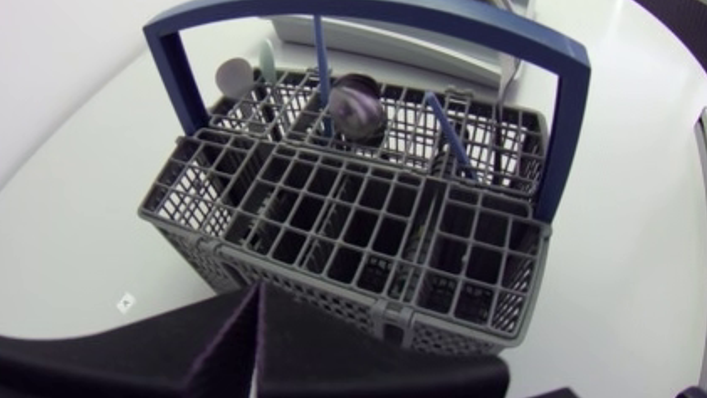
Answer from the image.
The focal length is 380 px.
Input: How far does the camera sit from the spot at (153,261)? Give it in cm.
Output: Relative to the camera, the spot at (153,261) sits at a depth of 31.7 centimetres.
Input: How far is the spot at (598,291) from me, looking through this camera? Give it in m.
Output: The estimated depth of the spot at (598,291) from the camera is 0.266 metres.
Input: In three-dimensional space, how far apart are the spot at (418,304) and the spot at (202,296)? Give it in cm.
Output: A straight line from the spot at (418,304) to the spot at (202,296) would be 20.5 centimetres long.
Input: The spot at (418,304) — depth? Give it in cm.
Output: The depth of the spot at (418,304) is 16.2 centimetres.
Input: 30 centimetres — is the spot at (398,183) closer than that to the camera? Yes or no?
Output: yes
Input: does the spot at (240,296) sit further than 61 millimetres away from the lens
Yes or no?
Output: yes
